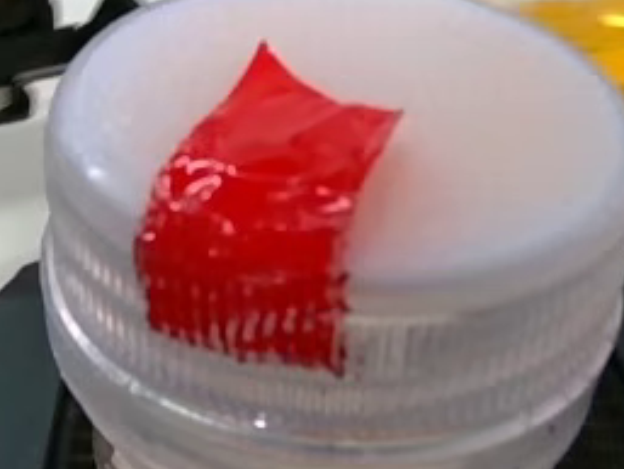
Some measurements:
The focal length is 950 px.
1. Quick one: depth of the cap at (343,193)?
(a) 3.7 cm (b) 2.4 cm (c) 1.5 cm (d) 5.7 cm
d
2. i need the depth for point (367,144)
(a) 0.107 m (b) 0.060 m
b
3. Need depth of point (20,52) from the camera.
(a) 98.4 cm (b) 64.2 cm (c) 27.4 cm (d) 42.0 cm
c
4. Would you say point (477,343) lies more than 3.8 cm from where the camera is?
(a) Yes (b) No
a
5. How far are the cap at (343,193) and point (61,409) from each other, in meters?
0.025 m
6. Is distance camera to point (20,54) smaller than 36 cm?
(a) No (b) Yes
b
